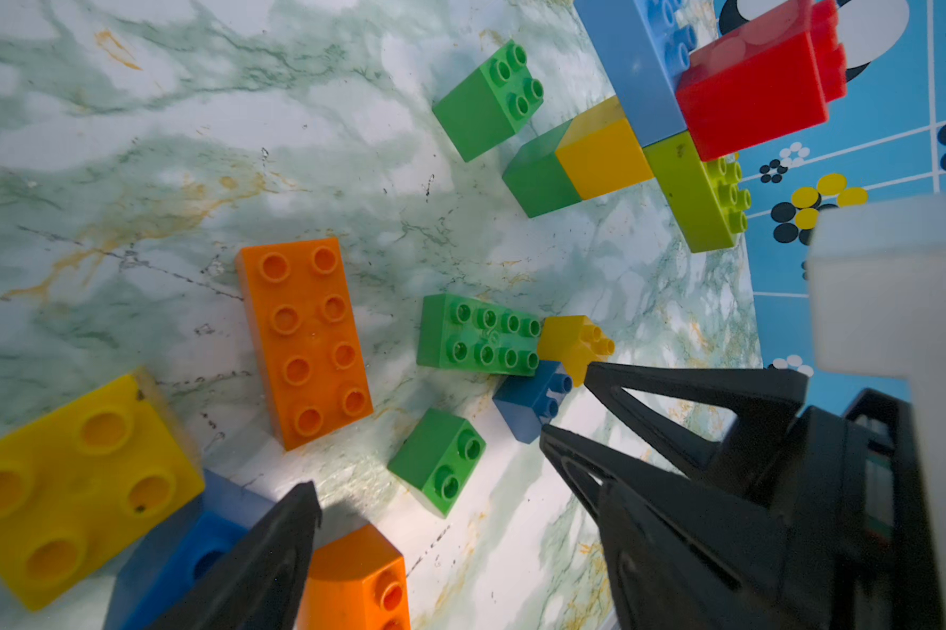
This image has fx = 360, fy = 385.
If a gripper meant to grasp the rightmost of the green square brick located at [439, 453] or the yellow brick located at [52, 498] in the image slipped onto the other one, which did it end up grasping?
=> The yellow brick
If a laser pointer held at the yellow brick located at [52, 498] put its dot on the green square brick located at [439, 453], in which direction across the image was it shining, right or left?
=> Right
